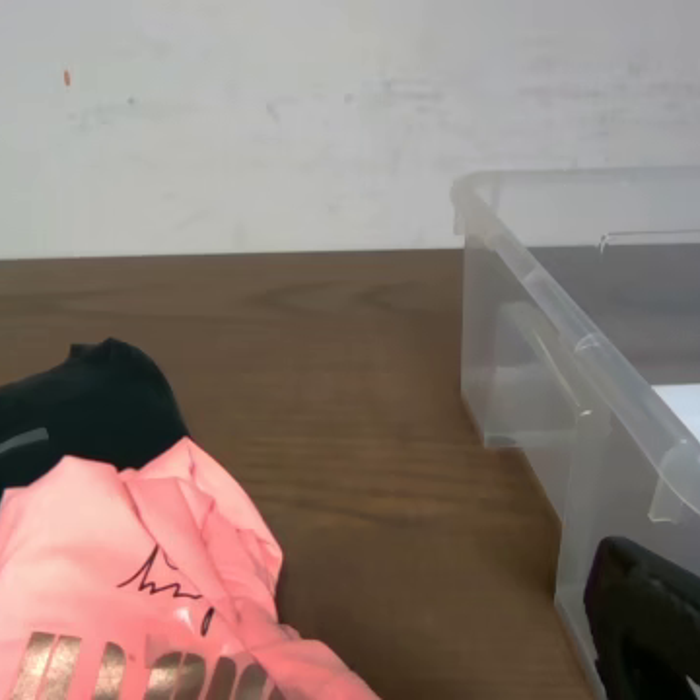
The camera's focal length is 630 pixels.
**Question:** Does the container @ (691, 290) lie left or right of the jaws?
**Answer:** Right

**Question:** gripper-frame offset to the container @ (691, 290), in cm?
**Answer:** Right 26.6 cm, then down 6.8 cm, then forward 30.3 cm

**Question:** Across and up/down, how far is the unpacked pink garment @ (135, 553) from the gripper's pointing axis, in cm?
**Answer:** Left 5.0 cm, then down 9.7 cm

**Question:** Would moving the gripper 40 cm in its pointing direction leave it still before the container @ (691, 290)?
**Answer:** No

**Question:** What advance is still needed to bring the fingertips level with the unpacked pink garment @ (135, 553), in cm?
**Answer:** Approximately 10.6 cm

